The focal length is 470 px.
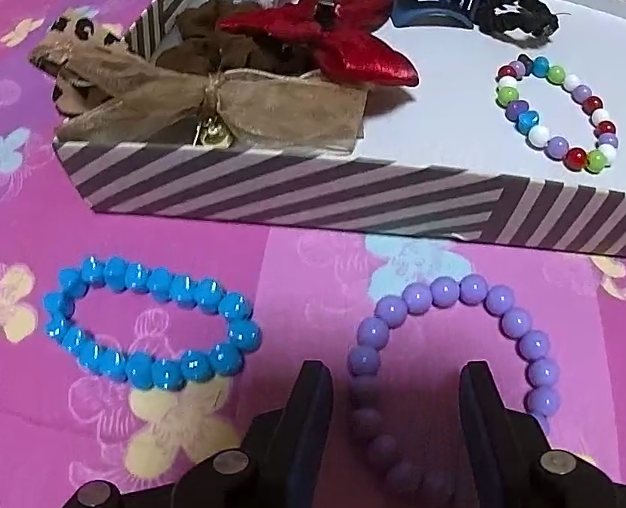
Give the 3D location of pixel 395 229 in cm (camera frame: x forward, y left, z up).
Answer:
(15.2, -2.7, 0.8)

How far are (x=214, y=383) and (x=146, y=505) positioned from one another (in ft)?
0.187

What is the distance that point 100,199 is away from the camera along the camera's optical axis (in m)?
0.159

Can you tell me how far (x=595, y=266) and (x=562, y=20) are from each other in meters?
0.194

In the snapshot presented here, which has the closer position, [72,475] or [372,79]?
[72,475]

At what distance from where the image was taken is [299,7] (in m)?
0.182

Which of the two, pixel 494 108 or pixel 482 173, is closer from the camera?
pixel 482 173

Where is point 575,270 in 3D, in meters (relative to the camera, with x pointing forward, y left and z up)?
(0.147, -0.093, -0.006)

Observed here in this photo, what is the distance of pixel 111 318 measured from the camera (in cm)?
14.5

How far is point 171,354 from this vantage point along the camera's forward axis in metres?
0.137

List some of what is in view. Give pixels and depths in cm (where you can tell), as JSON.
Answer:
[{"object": "purple bead bracelet", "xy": [519, 339]}, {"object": "striped tray", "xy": [473, 203], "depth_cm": 13.3}, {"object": "multicolour bead bracelet", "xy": [556, 112]}, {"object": "blue bead bracelet", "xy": [149, 327]}]

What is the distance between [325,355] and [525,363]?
0.062 m

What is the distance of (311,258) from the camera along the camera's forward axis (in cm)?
15.3

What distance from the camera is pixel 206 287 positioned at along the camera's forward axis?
14.0 cm

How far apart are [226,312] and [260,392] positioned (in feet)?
0.084

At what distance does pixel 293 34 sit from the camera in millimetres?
166

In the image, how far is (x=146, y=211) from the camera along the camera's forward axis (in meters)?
0.162
